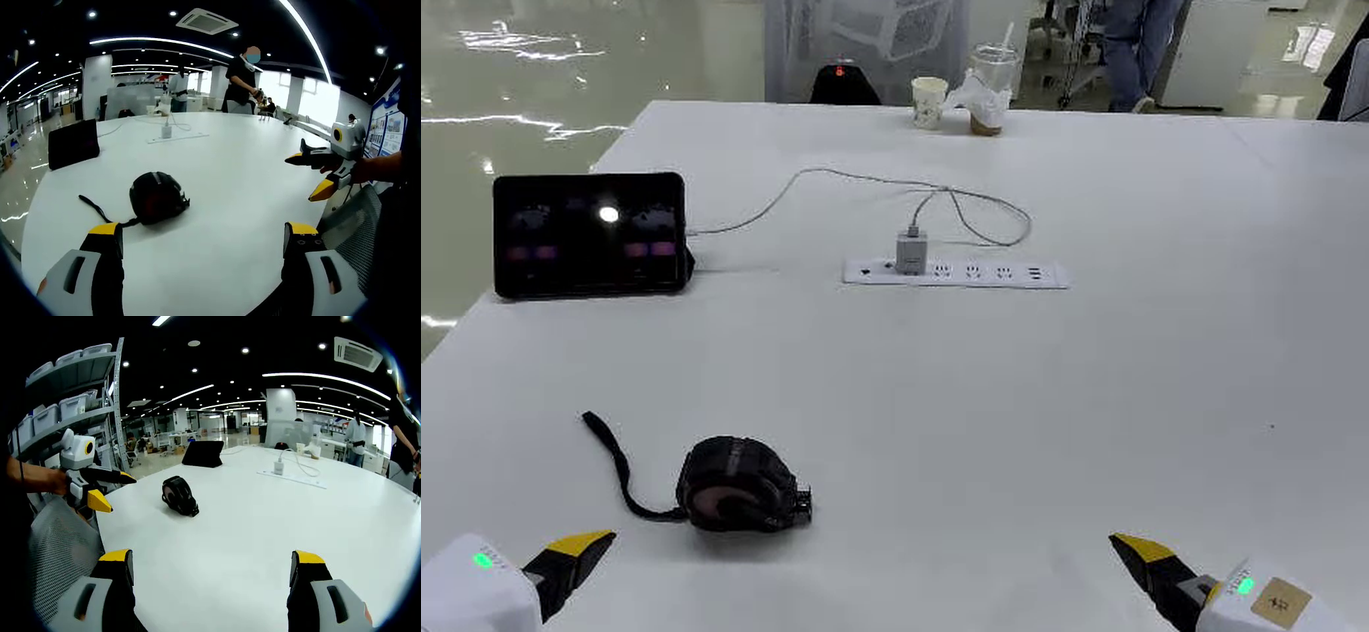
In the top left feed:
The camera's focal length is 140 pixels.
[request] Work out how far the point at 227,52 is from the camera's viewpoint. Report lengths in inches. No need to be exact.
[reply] Its depth is about 156in.
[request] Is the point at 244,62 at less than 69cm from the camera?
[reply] No.
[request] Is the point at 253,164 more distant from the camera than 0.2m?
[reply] Yes.
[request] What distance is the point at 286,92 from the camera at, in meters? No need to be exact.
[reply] 4.47m or so.
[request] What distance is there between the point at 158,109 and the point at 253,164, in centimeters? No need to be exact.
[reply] I get 85cm.
